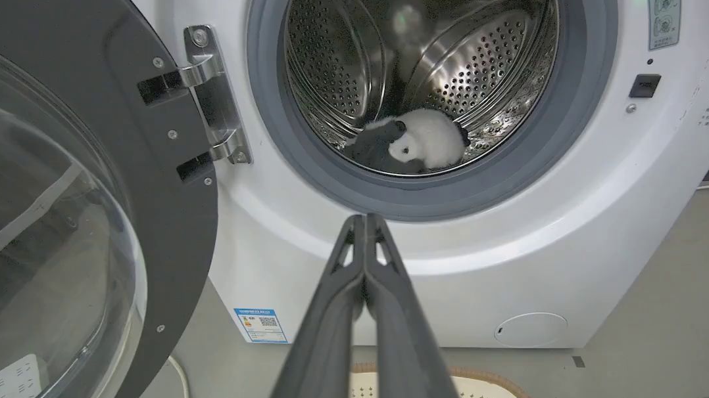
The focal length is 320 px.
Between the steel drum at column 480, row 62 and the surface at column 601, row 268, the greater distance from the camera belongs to the steel drum at column 480, row 62.
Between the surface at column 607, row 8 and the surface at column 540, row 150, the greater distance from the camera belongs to the surface at column 540, row 150.
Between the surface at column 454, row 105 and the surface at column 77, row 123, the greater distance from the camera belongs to the surface at column 454, row 105.
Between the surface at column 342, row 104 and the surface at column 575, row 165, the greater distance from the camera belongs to the surface at column 342, row 104.
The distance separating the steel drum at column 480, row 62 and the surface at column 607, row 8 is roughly 42.6 centimeters.
